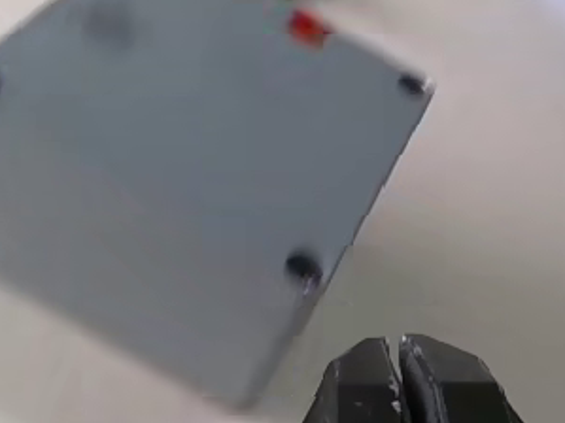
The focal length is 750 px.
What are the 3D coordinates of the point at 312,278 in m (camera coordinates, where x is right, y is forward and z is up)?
(0.006, 0.135, -0.012)

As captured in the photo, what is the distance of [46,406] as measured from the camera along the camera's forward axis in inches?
6.44

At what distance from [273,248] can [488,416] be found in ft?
0.241

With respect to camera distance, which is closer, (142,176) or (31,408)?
(142,176)

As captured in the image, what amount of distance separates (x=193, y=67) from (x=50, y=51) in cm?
2.9

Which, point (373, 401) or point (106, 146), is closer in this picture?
point (373, 401)

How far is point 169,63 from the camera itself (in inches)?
6.32

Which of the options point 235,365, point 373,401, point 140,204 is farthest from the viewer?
point 235,365

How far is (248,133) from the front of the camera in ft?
0.512

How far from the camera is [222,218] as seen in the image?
14.0 cm

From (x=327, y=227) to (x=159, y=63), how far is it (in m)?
0.050

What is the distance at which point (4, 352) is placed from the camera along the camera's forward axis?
16.9 centimetres

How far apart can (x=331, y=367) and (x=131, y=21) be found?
107 millimetres

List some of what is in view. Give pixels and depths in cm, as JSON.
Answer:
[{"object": "lid", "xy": [182, 136], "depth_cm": 15.0}]

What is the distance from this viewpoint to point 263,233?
140mm

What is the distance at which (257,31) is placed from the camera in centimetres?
17.6

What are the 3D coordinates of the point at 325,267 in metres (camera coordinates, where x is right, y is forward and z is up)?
(0.008, 0.138, -0.010)

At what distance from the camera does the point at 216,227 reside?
138 millimetres
